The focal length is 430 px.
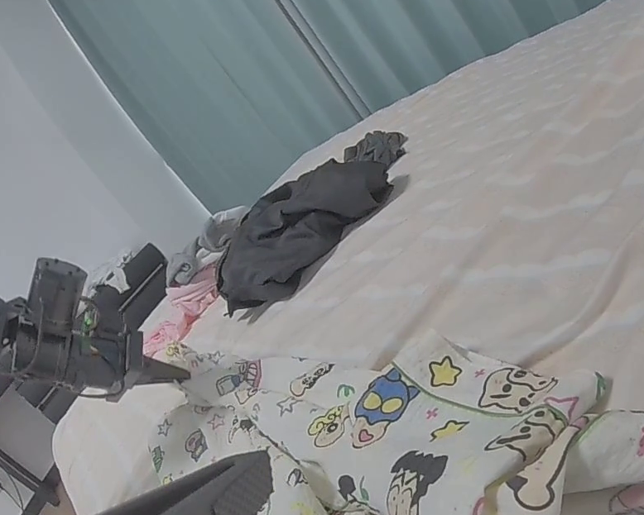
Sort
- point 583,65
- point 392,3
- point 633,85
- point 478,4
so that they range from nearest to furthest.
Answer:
point 633,85, point 583,65, point 478,4, point 392,3

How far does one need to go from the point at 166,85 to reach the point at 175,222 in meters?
0.890

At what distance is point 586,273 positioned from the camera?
0.260 m

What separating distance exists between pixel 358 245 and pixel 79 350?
14.57 inches

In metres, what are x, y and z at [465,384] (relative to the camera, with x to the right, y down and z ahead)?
(0.090, 0.084, 0.261)

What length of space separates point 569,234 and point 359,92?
5.585ft

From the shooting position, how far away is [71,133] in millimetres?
2625

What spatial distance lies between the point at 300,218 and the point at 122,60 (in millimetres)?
2465

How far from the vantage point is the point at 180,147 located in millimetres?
2787

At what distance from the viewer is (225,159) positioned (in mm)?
2649

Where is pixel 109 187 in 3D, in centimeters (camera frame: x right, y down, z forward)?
(-137.6, -42.8, 274.2)

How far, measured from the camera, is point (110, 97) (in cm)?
276.9

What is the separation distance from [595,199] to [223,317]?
66.9cm

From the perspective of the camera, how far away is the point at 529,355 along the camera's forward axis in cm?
24.8

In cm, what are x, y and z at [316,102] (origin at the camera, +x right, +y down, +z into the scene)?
(-4.8, -73.1, 200.7)

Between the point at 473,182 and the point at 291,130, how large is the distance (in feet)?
6.029

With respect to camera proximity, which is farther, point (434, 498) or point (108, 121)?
point (108, 121)

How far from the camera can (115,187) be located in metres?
2.764

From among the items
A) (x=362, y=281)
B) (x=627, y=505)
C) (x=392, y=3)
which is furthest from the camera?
(x=392, y=3)

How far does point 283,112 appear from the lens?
7.119 ft

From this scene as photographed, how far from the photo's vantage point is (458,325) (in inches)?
12.90

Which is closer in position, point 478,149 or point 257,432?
point 257,432

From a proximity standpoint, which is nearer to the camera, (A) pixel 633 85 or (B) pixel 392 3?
(A) pixel 633 85
